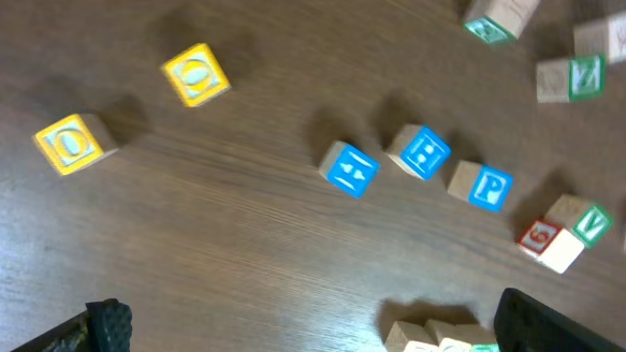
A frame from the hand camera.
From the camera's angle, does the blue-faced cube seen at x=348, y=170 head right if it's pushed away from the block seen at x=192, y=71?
Yes.
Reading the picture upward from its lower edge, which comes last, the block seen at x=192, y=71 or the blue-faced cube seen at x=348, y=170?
The block.
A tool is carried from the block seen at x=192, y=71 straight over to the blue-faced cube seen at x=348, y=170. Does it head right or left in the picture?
Right.
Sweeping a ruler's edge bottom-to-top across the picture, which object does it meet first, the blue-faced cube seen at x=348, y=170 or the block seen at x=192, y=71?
The blue-faced cube.
